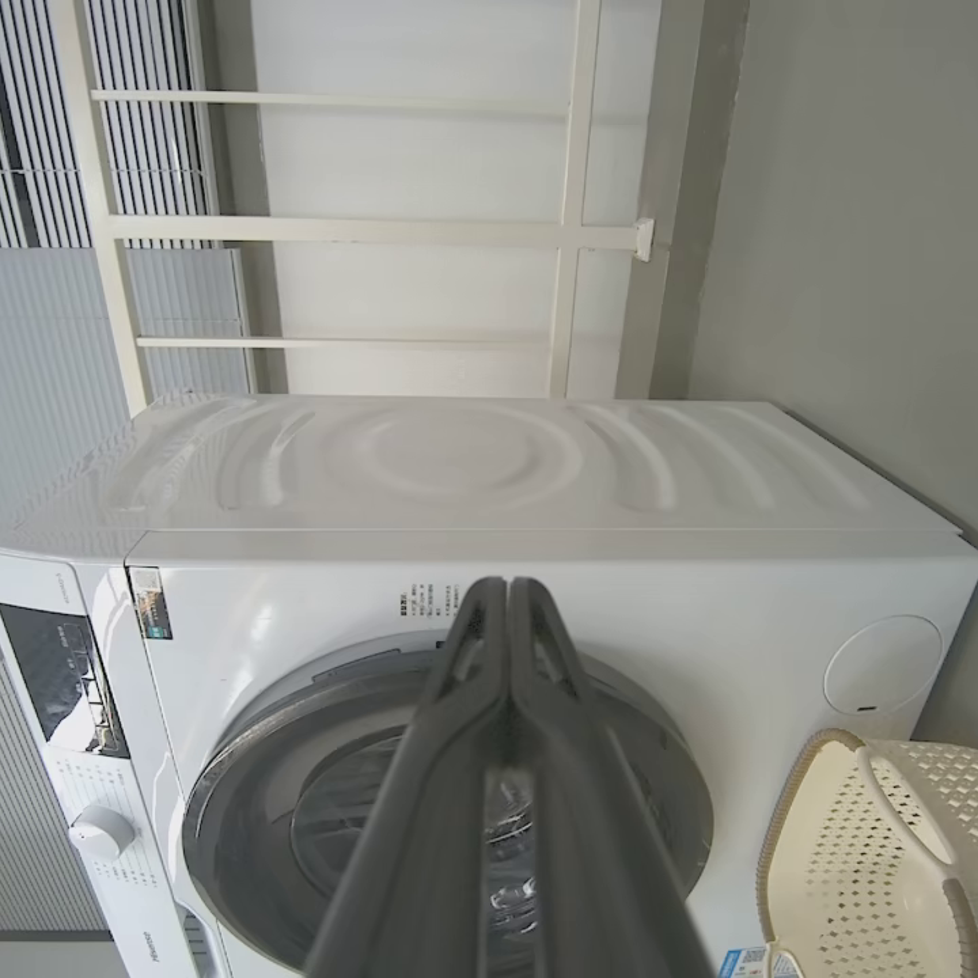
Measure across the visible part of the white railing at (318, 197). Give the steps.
Physical span ≈ 77.2 cm
Edge pixels: (85, 206), (582, 187)
Apparent span = √((582 - 85)² + (206 - 187)²) = 497 px
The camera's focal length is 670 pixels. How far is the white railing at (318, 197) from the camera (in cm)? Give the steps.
Distance = focal length · physical span / apparent span = 670 · 77.2 / 497 = 104.1 cm
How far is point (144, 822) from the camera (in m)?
0.59
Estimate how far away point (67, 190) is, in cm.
116.2
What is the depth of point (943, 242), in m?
0.57
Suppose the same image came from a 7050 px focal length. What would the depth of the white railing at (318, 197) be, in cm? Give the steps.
Distance = focal length · physical span / apparent span = 7050 · 77.2 / 497 = 1095.1 cm
